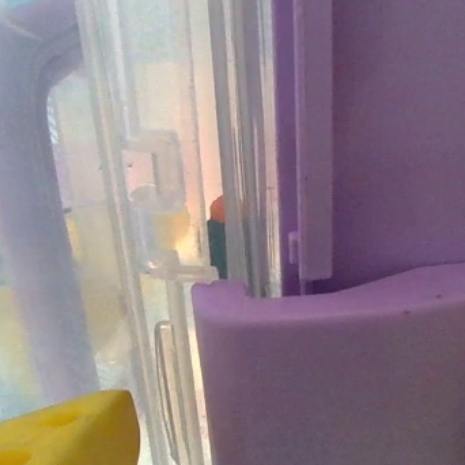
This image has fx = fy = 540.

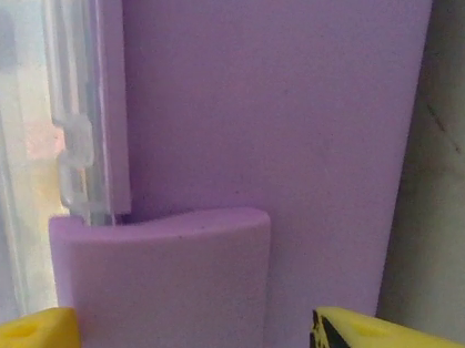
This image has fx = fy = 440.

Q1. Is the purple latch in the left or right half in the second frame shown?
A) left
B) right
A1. A)

